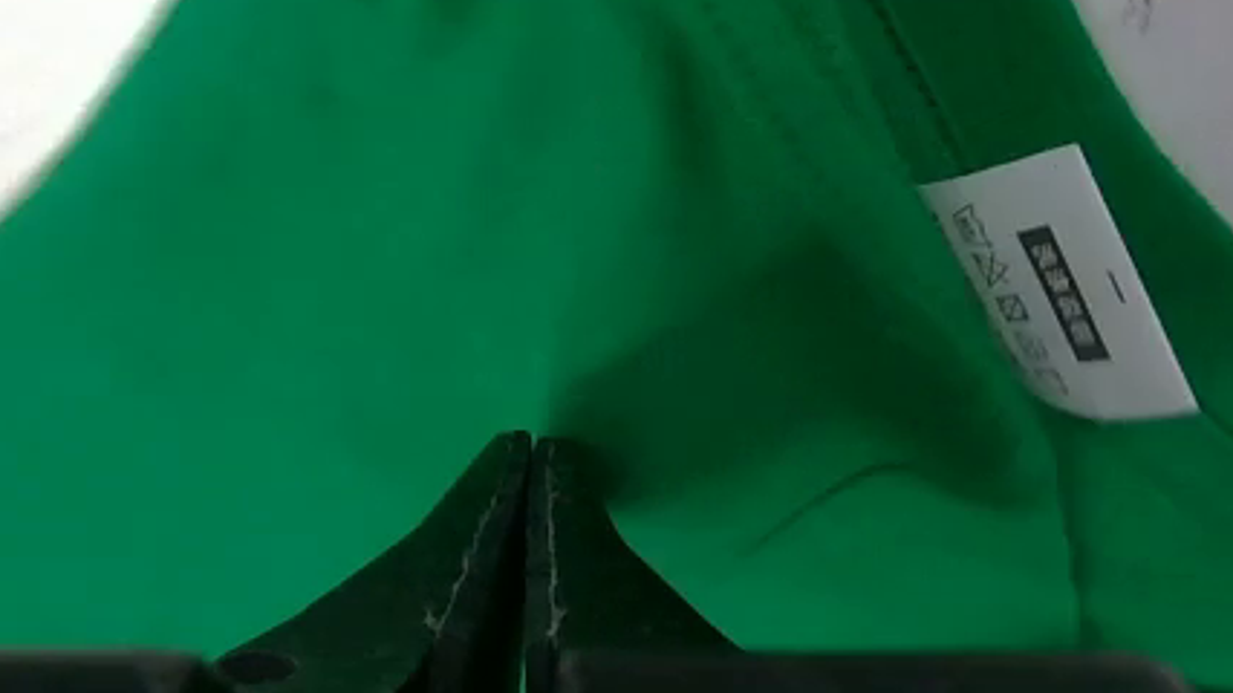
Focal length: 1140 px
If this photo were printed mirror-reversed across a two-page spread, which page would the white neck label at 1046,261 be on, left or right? left
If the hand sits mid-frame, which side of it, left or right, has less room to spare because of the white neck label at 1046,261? right
